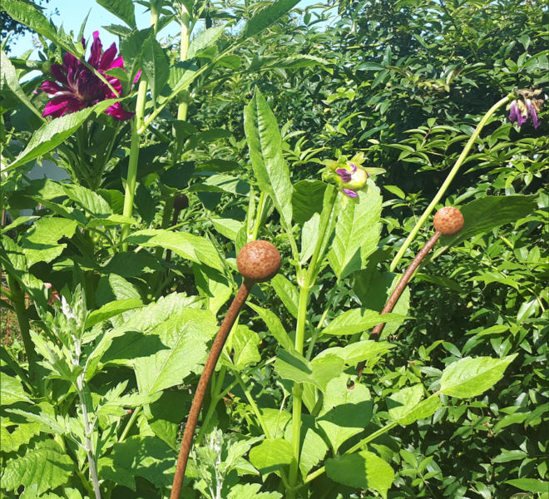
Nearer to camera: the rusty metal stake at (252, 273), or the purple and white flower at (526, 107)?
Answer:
The rusty metal stake
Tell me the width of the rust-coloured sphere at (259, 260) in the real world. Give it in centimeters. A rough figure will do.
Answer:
~4 centimeters
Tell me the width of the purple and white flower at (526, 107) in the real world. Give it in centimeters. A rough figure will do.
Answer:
~3 centimeters
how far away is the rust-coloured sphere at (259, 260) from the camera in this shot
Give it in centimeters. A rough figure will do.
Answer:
~66 centimeters
